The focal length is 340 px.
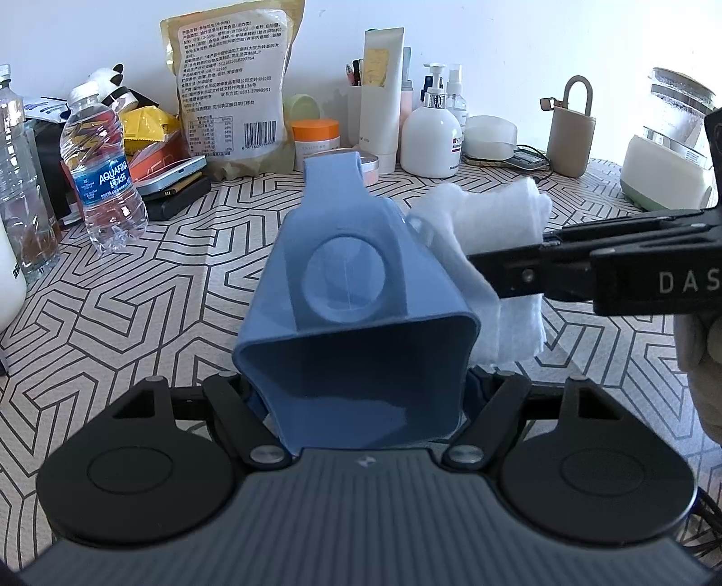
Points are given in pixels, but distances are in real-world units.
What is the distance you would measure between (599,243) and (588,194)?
1.366 feet

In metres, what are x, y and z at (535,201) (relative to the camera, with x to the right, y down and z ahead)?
(0.069, -0.032, 0.122)

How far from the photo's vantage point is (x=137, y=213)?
0.867ft

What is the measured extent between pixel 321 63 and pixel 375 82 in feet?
0.51

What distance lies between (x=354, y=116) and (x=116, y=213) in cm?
32.2

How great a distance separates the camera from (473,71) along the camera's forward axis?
0.49 metres

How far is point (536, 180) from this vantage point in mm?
417

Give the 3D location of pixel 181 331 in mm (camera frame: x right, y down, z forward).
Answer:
(-110, 31, 180)

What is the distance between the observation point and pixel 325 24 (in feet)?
1.32

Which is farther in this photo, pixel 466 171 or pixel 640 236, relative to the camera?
pixel 466 171

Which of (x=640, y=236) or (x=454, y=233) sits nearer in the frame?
(x=640, y=236)

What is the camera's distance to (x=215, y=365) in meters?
0.16

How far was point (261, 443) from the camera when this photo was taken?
0.06m

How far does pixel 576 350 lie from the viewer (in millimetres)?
174

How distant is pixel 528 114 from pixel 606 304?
2.040ft

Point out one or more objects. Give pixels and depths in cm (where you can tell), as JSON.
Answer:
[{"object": "blue container", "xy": [357, 343]}, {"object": "table", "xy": [181, 280], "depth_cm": 22.0}]

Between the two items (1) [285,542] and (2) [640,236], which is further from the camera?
(2) [640,236]

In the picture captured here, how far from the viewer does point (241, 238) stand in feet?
0.89
